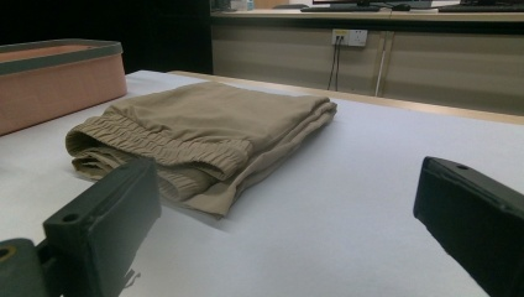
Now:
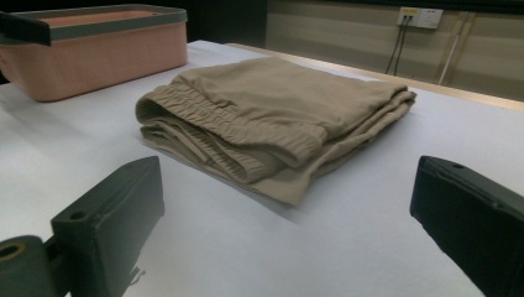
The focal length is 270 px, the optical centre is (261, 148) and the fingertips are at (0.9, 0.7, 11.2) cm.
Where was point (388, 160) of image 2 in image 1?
[313, 164]
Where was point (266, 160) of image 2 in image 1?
[197, 177]
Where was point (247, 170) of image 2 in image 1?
[178, 188]
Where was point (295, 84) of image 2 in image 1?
[229, 105]
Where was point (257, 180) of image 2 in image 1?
[189, 196]
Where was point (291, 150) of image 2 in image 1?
[216, 164]
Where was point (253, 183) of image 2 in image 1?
[186, 200]
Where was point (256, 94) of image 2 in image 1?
[191, 117]
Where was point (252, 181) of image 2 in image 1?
[184, 198]
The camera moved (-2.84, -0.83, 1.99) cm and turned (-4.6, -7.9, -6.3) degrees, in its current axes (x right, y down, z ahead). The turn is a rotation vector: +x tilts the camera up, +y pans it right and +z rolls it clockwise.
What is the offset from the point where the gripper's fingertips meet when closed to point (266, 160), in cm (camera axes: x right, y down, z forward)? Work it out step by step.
Match in image 1: (197, 177)
Lens distortion: small
Corrected for the turn = (197, 177) rotated by (4.6, 7.9, 6.3) degrees = (234, 150)
Parallax in x = 234 − 266 = -32 px
Pixels from centre = 234 − 261 = -27 px
Depth = (focal length × move right − pixels from centre × move ahead) / parallax = (270 × (-2.84) − (-27) × 1.99) / (-32) = (-766.8 − (-53.73)) / (-32) = -713.07 / (-32) = 22.3 cm
Right of the camera = (x − centre x) × depth / focal length = (266 − 261) × 22.3 / 270 = 0.4 cm
Down from the camera = (y − centre y) × depth / focal length = (160 − 148) × 22.3 / 270 = 1.0 cm
From the fingertips = (right, down, depth) − fingertips = (0.4, 1.0, 22.3) − (0.9, 0.7, 11.2) = (-0.5, 0.3, 11.1) cm
Between the fingers? no
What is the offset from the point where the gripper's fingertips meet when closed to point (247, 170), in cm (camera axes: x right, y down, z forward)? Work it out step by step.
Match in image 1: (178, 188)
Lens distortion: small
Corrected for the turn = (178, 188) rotated by (4.6, 7.9, 6.3) degrees = (215, 158)
Parallax in x = 215 − 247 = -32 px
Pixels from centre = 215 − 261 = -46 px
Depth = (focal length × move right − pixels from centre × move ahead) / parallax = (270 × (-2.84) − (-46) × 1.99) / (-32) = (-766.8 − (-91.54)) / (-32) = -675.26 / (-32) = 21.1 cm
Right of the camera = (x − centre x) × depth / focal length = (247 − 261) × 21.1 / 270 = -1.1 cm
Down from the camera = (y − centre y) × depth / focal length = (170 − 148) × 21.1 / 270 = 1.7 cm
From the fingertips = (right, down, depth) − fingertips = (-1.1, 1.7, 21.1) − (0.9, 0.7, 11.2) = (-2.0, 1.0, 9.9) cm
Between the fingers? no
